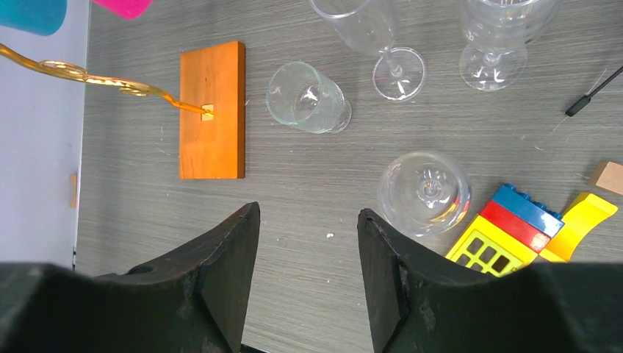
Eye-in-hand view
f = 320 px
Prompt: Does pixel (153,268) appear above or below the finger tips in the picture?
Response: Below.

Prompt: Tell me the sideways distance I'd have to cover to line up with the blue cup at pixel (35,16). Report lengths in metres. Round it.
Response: Left 0.30 metres.

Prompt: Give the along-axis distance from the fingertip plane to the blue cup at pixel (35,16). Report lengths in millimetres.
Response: 273 millimetres.

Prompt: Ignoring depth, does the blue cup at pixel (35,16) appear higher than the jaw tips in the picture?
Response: Yes.

